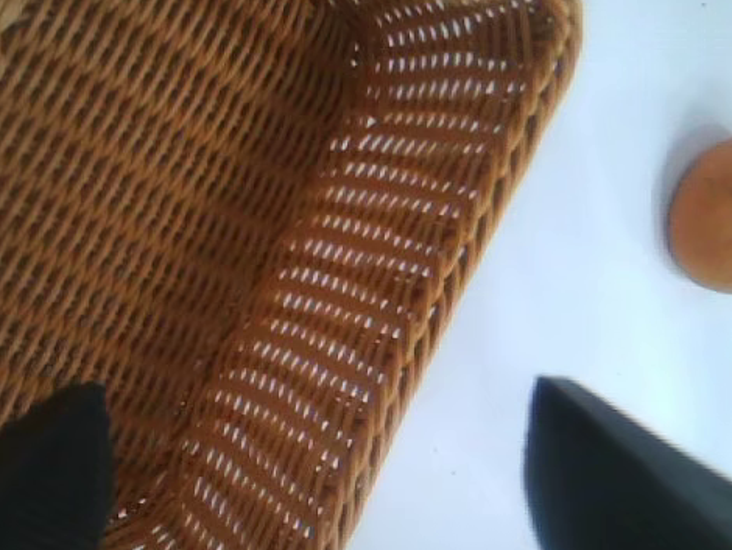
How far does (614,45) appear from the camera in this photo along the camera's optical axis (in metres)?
0.413

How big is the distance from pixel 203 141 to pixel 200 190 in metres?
0.019

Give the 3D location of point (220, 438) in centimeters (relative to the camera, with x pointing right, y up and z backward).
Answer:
(-5.5, -6.2, -30.3)

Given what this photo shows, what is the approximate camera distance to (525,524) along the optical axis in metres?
0.444

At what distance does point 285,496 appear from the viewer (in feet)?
0.903

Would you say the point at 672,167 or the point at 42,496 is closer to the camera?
the point at 42,496

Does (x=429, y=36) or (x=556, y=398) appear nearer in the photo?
(x=556, y=398)

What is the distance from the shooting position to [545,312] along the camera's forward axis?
42.4 cm

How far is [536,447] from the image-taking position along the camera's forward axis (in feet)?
0.399

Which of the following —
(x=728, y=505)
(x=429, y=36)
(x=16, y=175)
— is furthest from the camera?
(x=429, y=36)

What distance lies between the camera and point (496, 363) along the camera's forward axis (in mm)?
412

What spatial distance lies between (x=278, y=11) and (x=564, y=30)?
0.103 metres

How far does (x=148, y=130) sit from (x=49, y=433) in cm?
20.2

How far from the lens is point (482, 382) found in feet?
1.343

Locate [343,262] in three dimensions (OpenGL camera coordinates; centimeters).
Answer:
(-0.8, 0.5, -29.7)

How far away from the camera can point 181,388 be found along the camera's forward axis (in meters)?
0.309

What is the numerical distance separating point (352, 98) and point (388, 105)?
17mm

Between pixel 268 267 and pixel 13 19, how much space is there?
12.6 centimetres

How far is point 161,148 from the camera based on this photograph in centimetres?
28.6

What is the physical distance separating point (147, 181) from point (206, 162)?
2.3cm

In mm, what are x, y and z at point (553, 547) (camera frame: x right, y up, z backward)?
(26, -38, -116)

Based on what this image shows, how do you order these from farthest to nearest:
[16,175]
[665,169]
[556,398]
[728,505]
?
[665,169], [16,175], [556,398], [728,505]

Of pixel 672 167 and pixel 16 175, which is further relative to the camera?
pixel 672 167
